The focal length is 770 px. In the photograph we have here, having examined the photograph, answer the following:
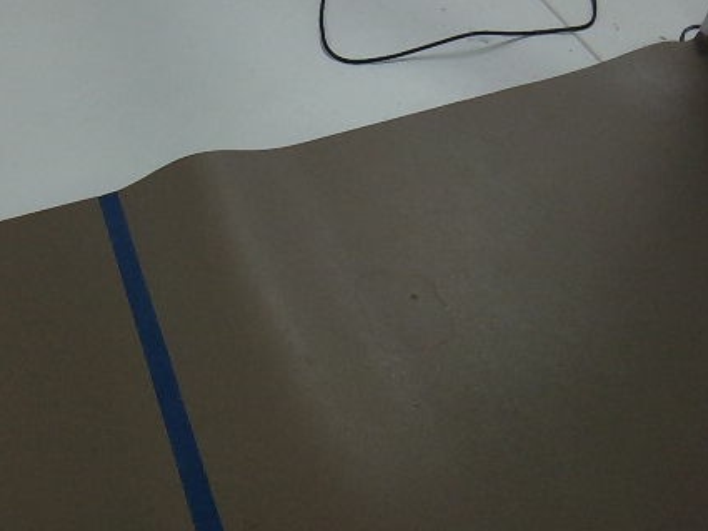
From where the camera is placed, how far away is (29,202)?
53.3 centimetres

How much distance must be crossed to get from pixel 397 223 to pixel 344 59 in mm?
293

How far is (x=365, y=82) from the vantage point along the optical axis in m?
0.626

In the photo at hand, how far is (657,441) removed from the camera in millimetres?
324

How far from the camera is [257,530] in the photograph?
29.3cm

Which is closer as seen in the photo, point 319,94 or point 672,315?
point 672,315

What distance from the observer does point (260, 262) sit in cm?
37.4

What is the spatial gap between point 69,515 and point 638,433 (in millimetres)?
233

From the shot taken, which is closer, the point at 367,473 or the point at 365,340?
the point at 367,473

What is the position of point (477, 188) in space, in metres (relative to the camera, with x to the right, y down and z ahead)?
(0.064, -0.040, 0.411)

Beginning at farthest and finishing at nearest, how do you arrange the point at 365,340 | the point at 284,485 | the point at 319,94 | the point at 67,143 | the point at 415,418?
1. the point at 319,94
2. the point at 67,143
3. the point at 365,340
4. the point at 415,418
5. the point at 284,485

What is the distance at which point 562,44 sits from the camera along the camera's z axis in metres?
0.665

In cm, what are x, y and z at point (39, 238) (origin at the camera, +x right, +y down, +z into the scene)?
(-15.5, -1.3, 37.6)

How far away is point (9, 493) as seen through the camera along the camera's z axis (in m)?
0.298

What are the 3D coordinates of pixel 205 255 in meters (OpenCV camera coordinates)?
(-0.072, -0.005, 0.375)

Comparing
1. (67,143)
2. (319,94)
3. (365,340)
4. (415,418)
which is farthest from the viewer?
(319,94)

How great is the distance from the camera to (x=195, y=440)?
0.315m

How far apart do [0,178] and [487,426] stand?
400mm

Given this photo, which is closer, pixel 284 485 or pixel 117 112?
pixel 284 485

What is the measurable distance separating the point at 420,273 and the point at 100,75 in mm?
374

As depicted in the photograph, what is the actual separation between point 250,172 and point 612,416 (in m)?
0.213

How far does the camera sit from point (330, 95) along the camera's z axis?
615mm

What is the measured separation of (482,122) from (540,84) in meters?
0.051
